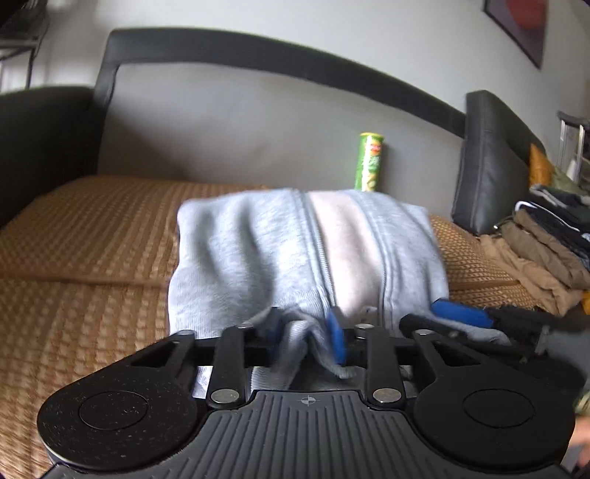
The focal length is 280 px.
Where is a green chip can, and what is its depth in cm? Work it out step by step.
Pixel: (370, 162)
Opposite edges: (357, 160), (380, 163)
Apparent span = √((380 - 357)² + (163 - 160)²) = 23 px
Actual span ≈ 7.1 cm
Depth = focal length · actual span / apparent span = 280 · 7.1 / 23 = 86.4 cm
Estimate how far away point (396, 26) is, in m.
0.70
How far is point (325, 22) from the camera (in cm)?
65.2
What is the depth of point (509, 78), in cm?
88.3
